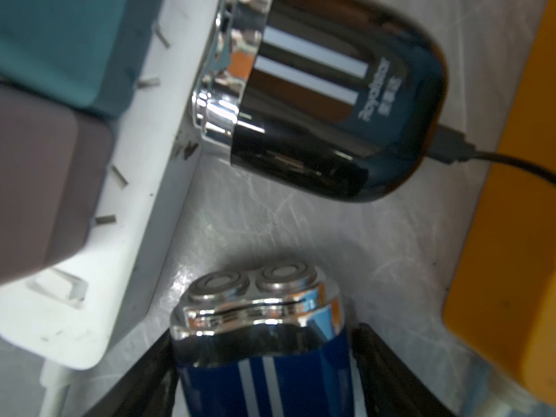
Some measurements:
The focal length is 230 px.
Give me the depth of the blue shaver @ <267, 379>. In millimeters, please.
Along the camera's viewing axis, the blue shaver @ <267, 379> is 69 mm out.
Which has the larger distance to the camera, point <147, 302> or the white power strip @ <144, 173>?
As for point <147, 302> and the white power strip @ <144, 173>, the farther away is point <147, 302>.
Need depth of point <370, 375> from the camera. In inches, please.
Seen from the camera, point <370, 375> lies at a depth of 3.4 in.
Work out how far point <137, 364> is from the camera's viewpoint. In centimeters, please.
The distance from the camera to point <137, 364> is 7.1 cm.
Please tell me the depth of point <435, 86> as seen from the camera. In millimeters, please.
Point <435, 86> has a depth from the camera of 66 mm.
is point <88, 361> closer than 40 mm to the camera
no
